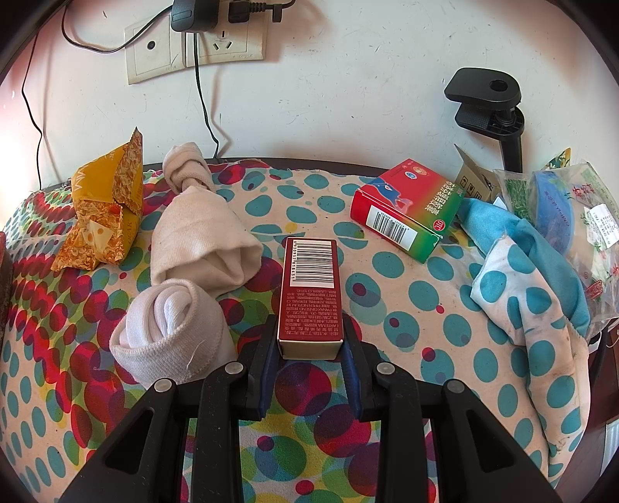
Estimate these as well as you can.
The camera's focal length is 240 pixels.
### Which is nearer to us in this shot, the rolled white sock at (170,336) or the spot at (137,281)?
1: the spot at (137,281) 2: the rolled white sock at (170,336)
2

### Along the viewing direction, how far away is the spot at (315,382)?
1: 111 mm 2: 208 mm
1

### Check if the spot at (170,293) is closer to camera than the dark red carton at (311,290).
1: Yes 2: No
1

### am i right that the spot at (109,322) is further from camera than the spot at (257,389)
1: Yes 2: No
1

### Which is nearer to the camera, would you say: the spot at (155,199) or the spot at (309,278)?
1: the spot at (309,278) 2: the spot at (155,199)
1

